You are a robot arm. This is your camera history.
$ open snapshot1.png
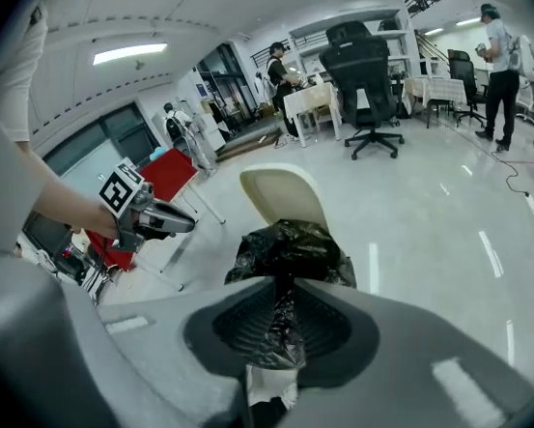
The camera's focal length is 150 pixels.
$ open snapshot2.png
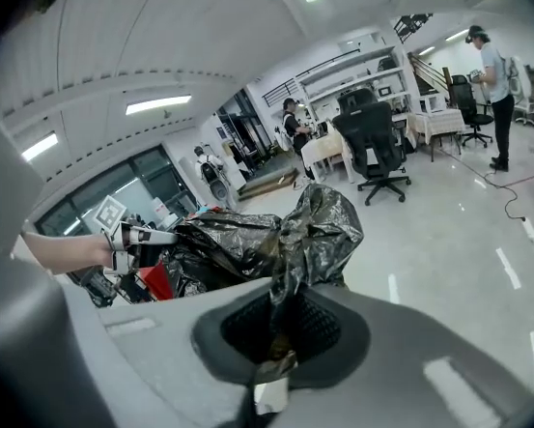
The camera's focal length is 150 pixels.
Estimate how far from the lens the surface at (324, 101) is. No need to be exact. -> The camera is 238cm from the surface at (324, 101).
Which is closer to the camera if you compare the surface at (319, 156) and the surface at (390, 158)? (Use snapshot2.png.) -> The surface at (390, 158), it seems.
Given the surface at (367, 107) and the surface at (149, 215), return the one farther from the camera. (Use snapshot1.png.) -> The surface at (367, 107) is more distant.
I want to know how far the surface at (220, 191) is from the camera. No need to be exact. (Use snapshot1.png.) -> Approximately 209cm.
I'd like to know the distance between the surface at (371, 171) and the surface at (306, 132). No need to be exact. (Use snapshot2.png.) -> approx 136cm
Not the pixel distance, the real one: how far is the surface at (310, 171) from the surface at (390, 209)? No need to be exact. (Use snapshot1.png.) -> roughly 87cm
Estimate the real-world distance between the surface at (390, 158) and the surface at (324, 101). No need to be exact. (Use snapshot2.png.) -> Just about 228cm.
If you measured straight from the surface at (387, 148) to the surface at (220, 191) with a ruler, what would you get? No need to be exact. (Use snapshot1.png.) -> Estimated: 217cm.
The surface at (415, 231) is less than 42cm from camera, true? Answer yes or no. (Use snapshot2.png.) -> no
